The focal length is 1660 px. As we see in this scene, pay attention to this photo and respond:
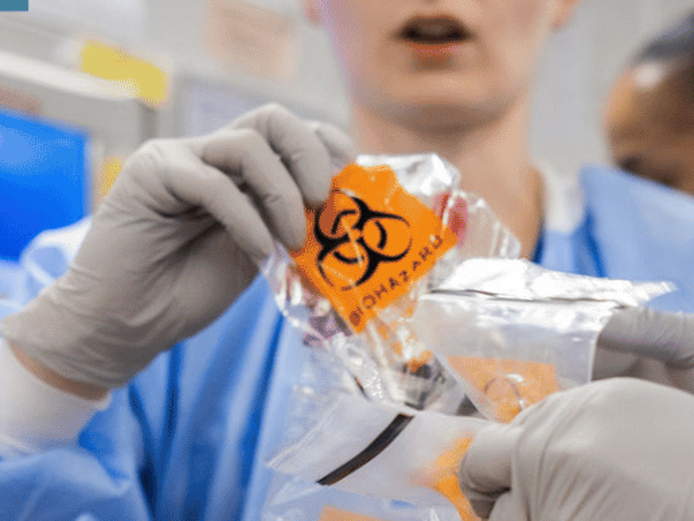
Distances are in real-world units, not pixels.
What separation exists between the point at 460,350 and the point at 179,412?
500 mm

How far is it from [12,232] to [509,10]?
0.83 m

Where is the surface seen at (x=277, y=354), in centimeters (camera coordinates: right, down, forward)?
(-5, 8, 140)

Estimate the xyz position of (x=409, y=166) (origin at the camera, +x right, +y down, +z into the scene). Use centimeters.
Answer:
(4, -6, 108)

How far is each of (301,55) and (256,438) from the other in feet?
4.11

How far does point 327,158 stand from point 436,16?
1.20 feet

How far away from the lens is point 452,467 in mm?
953

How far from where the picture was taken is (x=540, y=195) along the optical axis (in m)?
1.64

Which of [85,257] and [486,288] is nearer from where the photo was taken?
[486,288]

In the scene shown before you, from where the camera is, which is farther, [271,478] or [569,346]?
[271,478]

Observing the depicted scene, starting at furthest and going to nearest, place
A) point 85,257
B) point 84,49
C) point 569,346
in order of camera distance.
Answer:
point 84,49
point 85,257
point 569,346

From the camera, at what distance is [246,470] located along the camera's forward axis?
1.36m

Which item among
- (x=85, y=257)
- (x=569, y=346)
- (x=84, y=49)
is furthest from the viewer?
(x=84, y=49)

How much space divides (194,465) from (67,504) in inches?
6.3

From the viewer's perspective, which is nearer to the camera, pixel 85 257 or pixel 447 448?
pixel 447 448

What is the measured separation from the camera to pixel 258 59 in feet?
8.09

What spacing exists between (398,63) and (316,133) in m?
0.32

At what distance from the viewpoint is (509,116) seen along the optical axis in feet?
5.12

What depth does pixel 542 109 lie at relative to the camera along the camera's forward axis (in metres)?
2.87

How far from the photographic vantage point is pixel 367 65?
1.49m

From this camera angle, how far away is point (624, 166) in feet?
8.54

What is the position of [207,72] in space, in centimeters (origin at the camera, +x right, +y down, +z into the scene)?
(-19, -26, 238)

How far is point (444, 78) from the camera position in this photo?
4.84 feet
